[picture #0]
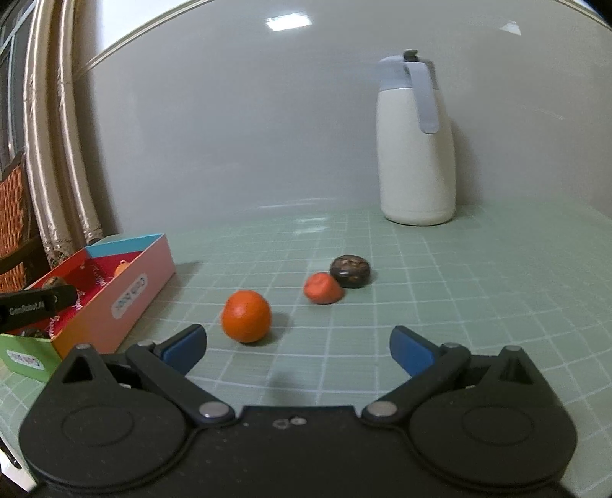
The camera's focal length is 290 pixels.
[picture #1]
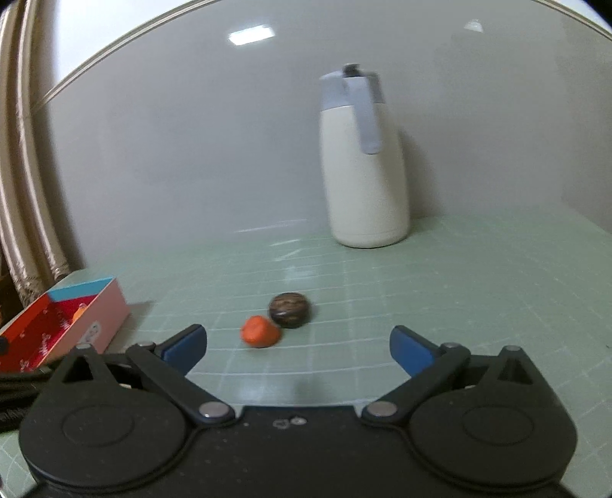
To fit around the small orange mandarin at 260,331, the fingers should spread three centimetres.
